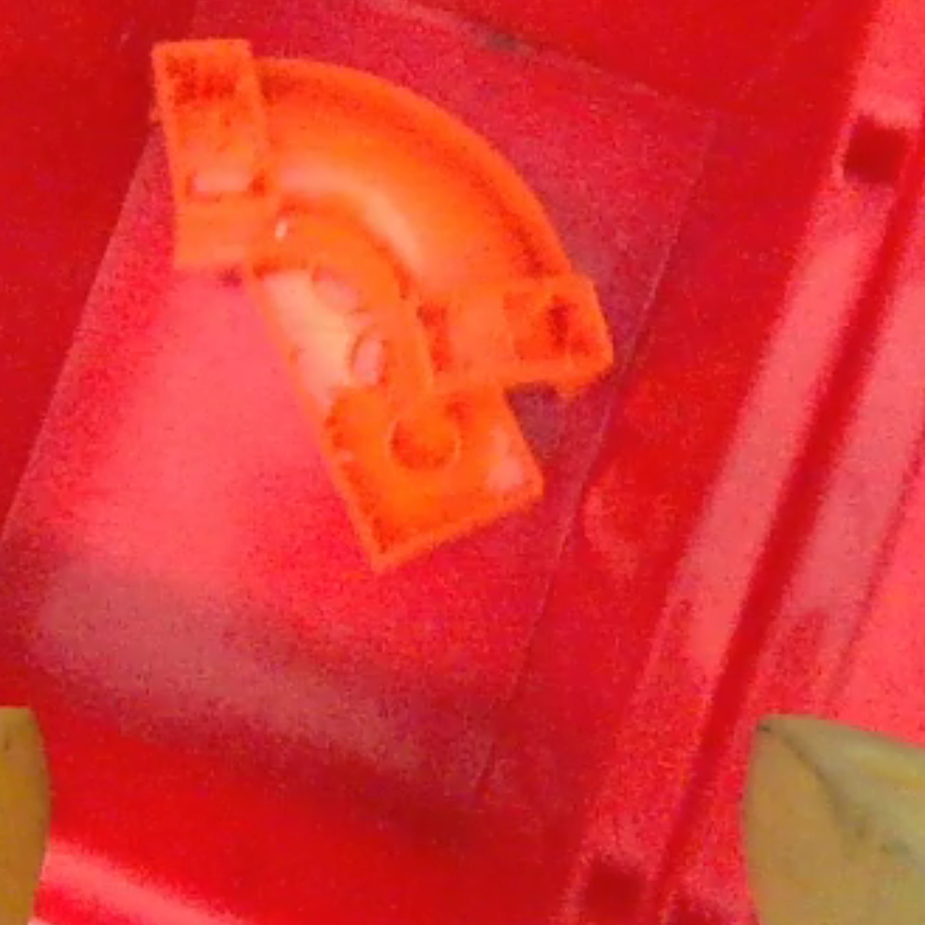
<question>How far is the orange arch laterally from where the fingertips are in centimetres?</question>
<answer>left by 0.3</answer>
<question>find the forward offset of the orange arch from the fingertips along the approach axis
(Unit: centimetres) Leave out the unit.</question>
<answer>9.5</answer>
